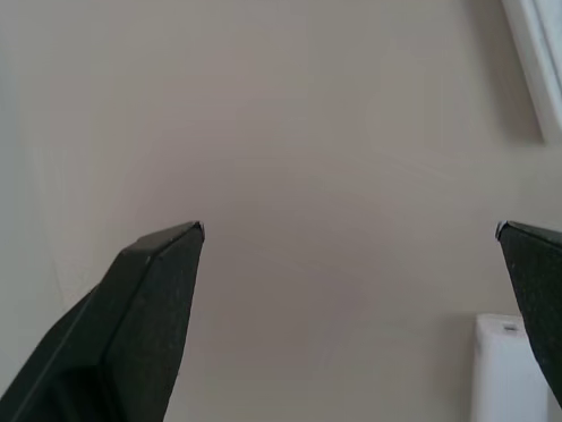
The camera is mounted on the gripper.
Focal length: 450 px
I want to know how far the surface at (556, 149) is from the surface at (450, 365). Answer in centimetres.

9.7 cm.

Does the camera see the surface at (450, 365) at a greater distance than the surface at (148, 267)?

Yes.

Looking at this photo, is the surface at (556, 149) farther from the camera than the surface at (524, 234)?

Yes.

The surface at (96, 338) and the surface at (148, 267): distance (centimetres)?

1.5 cm.

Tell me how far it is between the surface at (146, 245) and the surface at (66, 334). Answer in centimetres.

2.2 cm.

